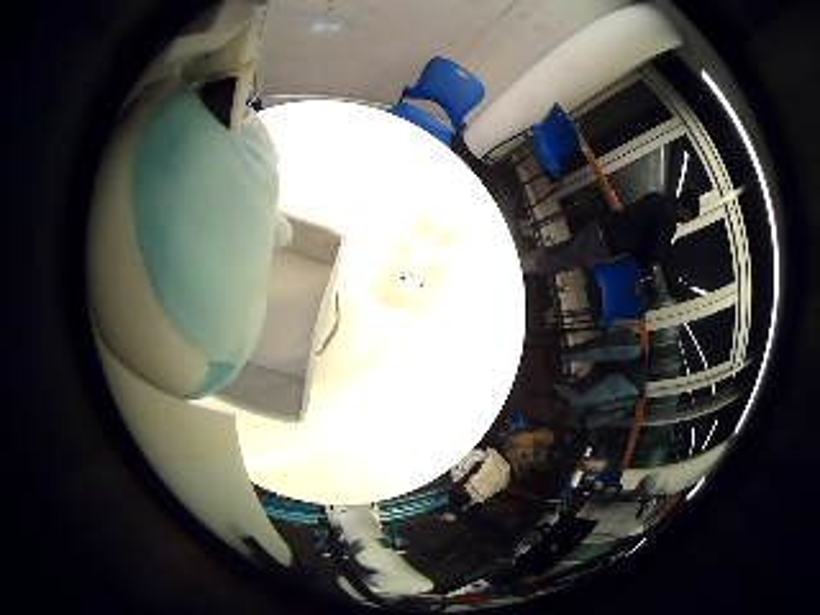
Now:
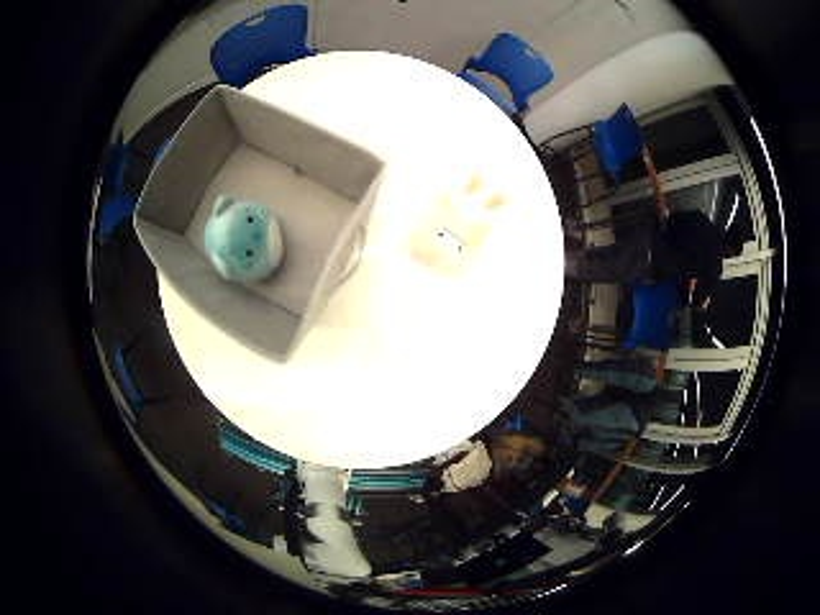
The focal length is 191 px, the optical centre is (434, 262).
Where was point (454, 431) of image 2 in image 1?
[460, 443]
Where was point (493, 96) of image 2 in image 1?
[431, 127]
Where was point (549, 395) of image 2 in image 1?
[544, 386]
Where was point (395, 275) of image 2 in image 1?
[372, 321]
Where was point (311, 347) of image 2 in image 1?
[312, 401]
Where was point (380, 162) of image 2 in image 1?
[338, 235]
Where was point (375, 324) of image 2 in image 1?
[364, 367]
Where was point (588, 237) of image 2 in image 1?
[542, 232]
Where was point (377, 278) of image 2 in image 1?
[357, 327]
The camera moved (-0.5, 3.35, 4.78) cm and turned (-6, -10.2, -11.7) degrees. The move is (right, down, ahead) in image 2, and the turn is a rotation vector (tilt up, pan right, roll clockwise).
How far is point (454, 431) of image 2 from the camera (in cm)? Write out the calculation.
Match in image 1: (460, 443)
Lens distortion: too large to triangulate
Depth ≈ 35.2 cm
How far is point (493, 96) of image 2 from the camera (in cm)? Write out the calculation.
Match in image 1: (431, 127)
Lens distortion: too large to triangulate
Depth ≈ 95.3 cm
